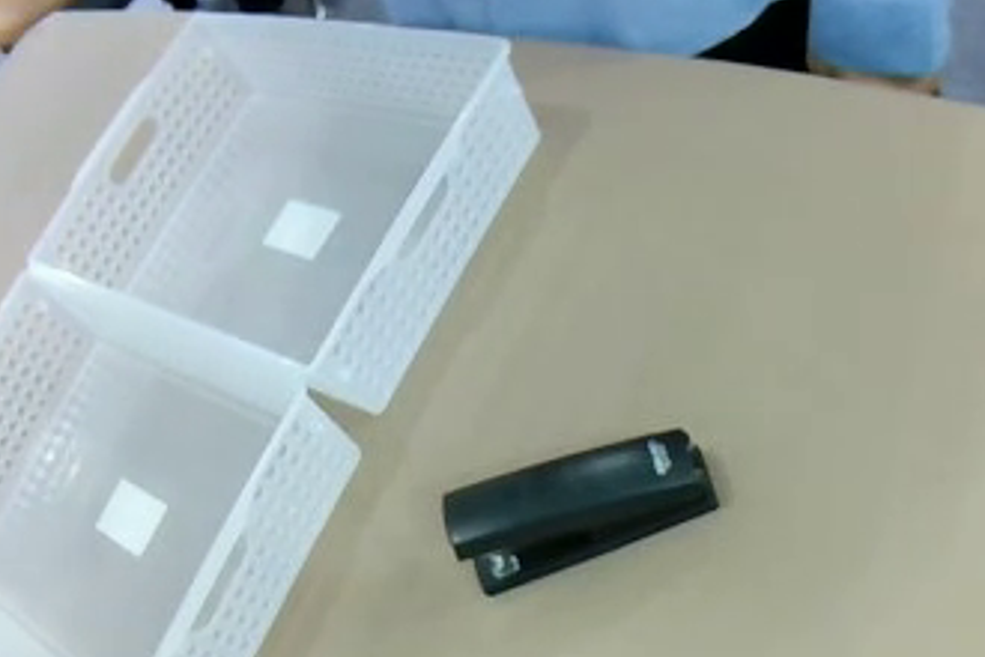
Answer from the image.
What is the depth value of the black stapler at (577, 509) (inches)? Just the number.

18.2

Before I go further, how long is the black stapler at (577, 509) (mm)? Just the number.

115

